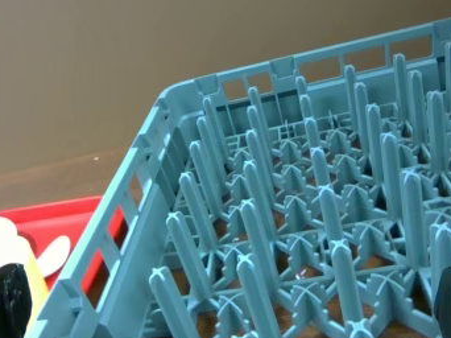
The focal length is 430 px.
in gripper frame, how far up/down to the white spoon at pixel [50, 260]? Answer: 0.225 meters down.
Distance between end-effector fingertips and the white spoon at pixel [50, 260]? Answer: 0.391 meters.
